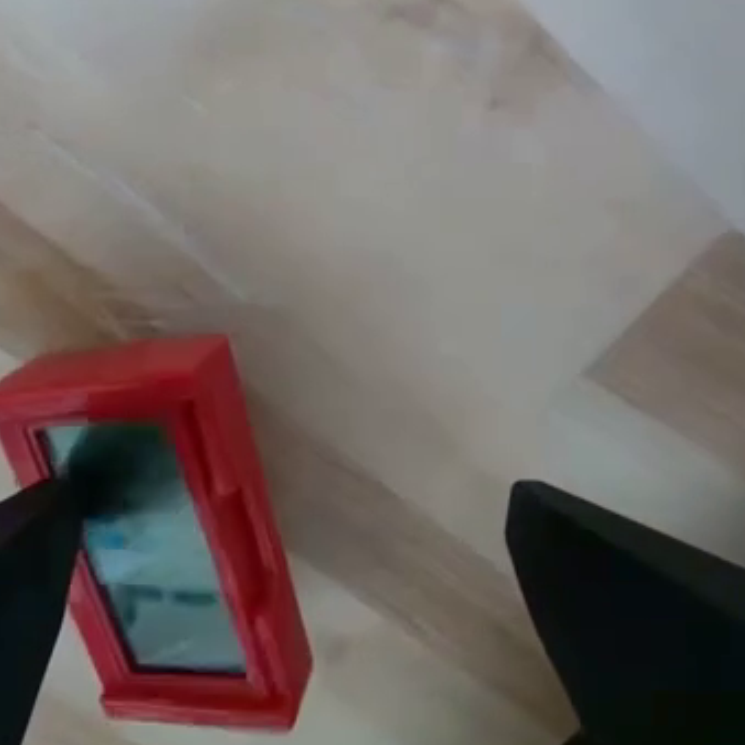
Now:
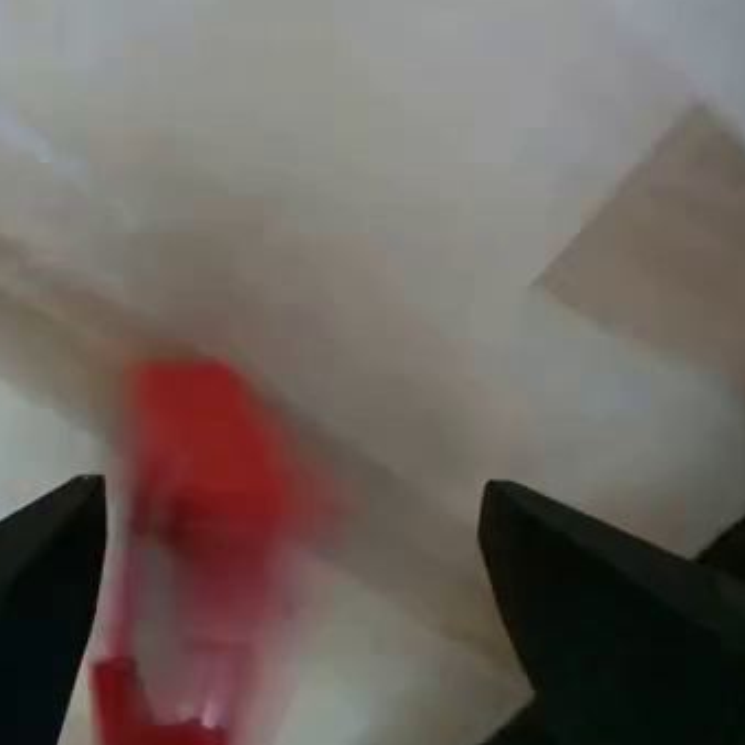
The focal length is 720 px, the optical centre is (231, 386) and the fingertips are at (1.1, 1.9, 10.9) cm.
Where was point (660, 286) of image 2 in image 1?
[689, 381]
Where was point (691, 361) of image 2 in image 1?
[710, 446]
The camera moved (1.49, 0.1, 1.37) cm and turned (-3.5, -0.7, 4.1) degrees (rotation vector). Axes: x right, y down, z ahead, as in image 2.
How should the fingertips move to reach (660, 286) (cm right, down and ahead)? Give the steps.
Match in image 1: (689, 381)
Lens distortion: small
Corrected for the turn = (689, 381) rotated by (3.5, 0.7, -4.1) degrees = (700, 303)
Shift in x = 700 − 660 = 40 px
Pixels from centre = 700 − 231 = 469 px
Depth = (focal length × move right − pixels from centre × move ahead) ÷ shift = (720 × 1.49 − 469 × 1.37) ÷ 40 = (1072.8 − 642.53) ÷ 40 = 430.27 ÷ 40 = 10.8 cm
Right of the camera = (x − centre x) × depth ÷ focal length = (660 − 231) × 10.8 ÷ 720 = 6.4 cm
Down from the camera = (y − centre y) × depth ÷ focal length = (286 − 386) × 10.8 ÷ 720 = -1.5 cm
Offset = (right, down, depth) − fingertips = (6.4, -1.5, 10.8) − (1.1, 1.9, 10.9) = (5.3, -3.4, -0.1) cm
Between the fingers? no
